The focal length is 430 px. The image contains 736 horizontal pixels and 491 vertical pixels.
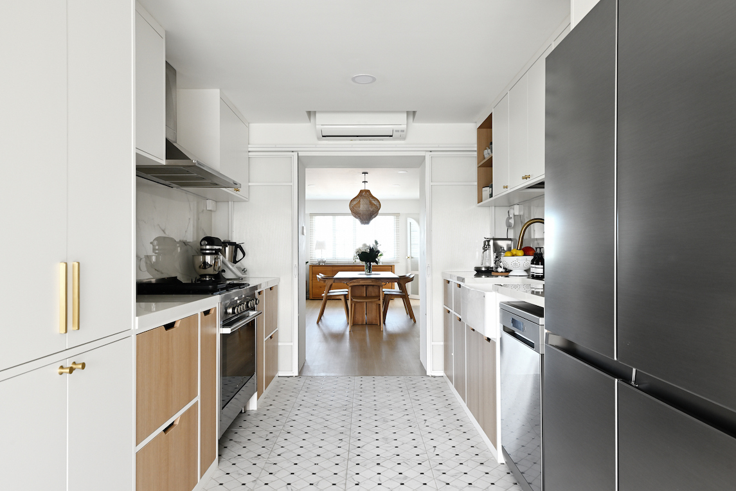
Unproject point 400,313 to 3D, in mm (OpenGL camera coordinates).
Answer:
(571, -1216, -7660)

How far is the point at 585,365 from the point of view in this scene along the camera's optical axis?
129 centimetres

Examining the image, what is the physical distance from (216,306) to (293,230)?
1772 millimetres

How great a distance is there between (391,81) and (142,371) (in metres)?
2.37

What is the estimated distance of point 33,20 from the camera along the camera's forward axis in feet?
3.35

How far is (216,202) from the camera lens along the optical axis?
13.2 feet

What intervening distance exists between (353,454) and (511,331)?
3.83 feet

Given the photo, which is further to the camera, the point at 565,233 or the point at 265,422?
the point at 265,422

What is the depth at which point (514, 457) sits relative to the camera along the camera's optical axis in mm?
2071

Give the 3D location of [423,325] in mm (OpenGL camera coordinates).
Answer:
(542, -776, -4181)

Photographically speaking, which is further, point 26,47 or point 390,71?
point 390,71

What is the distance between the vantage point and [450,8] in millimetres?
2089

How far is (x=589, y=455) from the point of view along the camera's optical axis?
4.13 ft

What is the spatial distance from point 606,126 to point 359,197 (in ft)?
20.6

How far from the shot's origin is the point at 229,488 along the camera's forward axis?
2104mm

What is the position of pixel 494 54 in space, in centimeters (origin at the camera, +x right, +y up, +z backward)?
(76, 114, -258)

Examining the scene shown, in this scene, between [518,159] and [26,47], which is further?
[518,159]

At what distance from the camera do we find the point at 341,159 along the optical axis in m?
4.16

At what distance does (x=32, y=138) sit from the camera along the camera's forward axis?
102 cm

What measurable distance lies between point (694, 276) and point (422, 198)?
346cm

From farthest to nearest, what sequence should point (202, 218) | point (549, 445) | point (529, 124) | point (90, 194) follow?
point (202, 218) > point (529, 124) > point (549, 445) > point (90, 194)

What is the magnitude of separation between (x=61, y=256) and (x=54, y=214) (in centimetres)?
11

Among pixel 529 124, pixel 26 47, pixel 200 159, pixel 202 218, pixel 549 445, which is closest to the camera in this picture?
pixel 26 47
